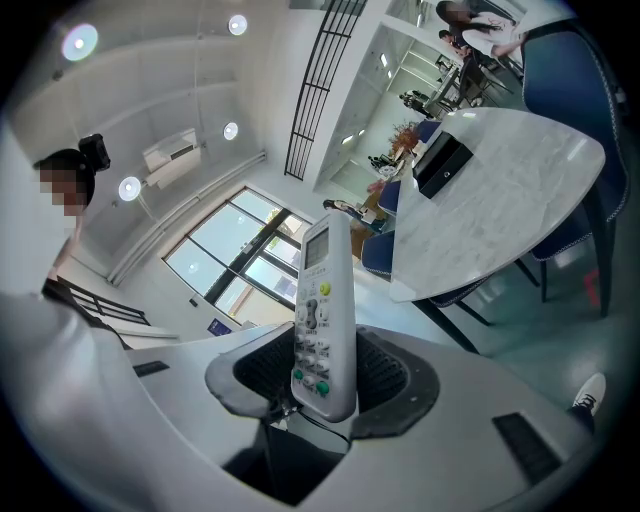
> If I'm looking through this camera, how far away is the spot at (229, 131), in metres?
3.20 m
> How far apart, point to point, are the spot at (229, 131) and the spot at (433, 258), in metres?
5.31 m
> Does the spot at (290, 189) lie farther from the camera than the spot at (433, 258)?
Yes
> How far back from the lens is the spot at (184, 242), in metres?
3.34 m
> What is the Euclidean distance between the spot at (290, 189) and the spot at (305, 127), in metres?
2.00 m
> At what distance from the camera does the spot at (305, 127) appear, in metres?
3.60 m
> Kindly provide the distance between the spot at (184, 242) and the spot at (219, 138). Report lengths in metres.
3.23 m
